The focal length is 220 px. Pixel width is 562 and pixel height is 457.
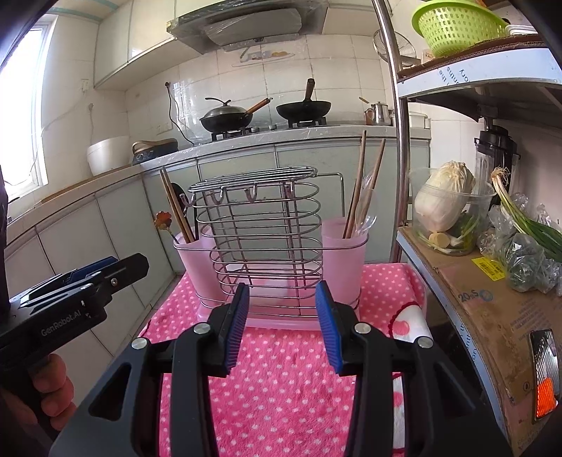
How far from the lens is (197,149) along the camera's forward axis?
37.03 inches

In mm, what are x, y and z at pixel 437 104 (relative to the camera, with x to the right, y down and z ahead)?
(407, -335, 382)

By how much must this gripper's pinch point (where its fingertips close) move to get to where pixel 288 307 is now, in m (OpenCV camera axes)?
(0.007, 0.075, 0.178)

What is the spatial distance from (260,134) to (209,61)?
3.243ft

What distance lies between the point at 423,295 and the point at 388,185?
28.74 inches

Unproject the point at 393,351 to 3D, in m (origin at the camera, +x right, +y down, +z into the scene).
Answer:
(0.043, 0.046, 0.067)

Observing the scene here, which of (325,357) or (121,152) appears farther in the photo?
(121,152)

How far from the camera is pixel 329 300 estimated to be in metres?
0.10

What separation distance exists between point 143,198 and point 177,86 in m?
0.97

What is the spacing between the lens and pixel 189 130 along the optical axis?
1418 millimetres

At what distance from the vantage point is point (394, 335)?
0.27m

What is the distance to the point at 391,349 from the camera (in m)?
0.07

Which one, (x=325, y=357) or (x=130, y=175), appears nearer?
(x=325, y=357)

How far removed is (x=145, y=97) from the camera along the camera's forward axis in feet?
4.21

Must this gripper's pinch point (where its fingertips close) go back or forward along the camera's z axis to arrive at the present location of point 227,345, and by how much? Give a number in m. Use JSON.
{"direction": "back", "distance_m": 0.054}

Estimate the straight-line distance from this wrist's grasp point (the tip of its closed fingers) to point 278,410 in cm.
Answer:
20.0

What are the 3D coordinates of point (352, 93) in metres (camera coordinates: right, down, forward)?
(0.488, -0.967, 1.230)

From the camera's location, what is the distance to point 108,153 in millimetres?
929

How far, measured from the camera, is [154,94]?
127.5 centimetres

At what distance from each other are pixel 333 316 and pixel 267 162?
0.95 metres

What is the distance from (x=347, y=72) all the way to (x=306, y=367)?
164.7 centimetres

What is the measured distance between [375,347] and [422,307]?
37.7cm

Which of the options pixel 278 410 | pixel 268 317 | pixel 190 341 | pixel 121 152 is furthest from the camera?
pixel 121 152

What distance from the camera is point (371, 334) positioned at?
0.07 meters

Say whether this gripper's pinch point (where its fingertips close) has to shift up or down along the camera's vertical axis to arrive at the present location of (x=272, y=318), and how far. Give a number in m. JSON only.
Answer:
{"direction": "down", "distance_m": 0.094}

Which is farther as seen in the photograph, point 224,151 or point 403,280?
point 224,151

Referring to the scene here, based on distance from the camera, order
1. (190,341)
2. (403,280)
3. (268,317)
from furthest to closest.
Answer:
(403,280) > (268,317) > (190,341)
